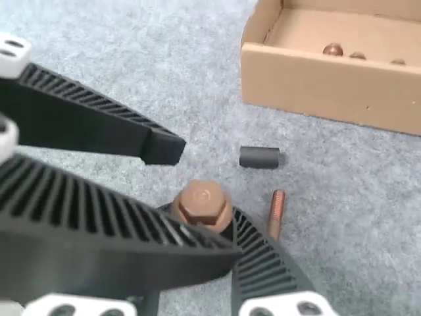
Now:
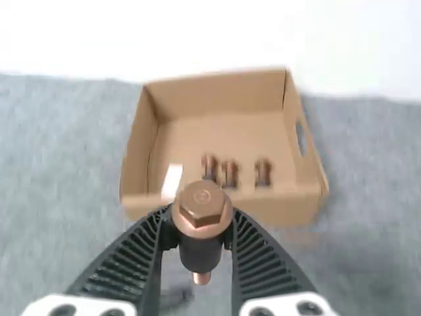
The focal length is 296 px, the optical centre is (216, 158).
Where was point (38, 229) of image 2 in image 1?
[146, 74]
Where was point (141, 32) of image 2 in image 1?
out of view
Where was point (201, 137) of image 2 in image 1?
[327, 30]
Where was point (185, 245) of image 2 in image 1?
on the gripper
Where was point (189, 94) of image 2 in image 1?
out of view
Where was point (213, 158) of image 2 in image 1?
[339, 48]
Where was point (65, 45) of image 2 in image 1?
out of view
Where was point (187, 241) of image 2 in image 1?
on the gripper
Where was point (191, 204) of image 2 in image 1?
moved
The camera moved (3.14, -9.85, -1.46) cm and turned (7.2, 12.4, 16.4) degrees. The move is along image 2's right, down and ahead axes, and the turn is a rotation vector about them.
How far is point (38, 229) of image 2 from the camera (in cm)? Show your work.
Match in image 1: (146, 74)
Lens distortion: small
With the camera's turn undone = (146, 74) rotated by (-7.2, -12.4, -16.4) degrees = (59, 141)
Shift in y = 141 - 229 = -88 px
Pixels from centre = 141 - 158 = -17 px
Depth = (focal length · move down - pixels from centre · move ahead) / shift = (296 · (-9.85) - (-17) · (-1.46)) / (-88) = (-2915.6 - 24.82) / (-88) = -2940.42 / (-88) = 33.4 cm
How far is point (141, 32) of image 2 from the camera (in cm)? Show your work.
Match in image 1: out of view, so can't triangulate
Depth ≈ 44.0 cm
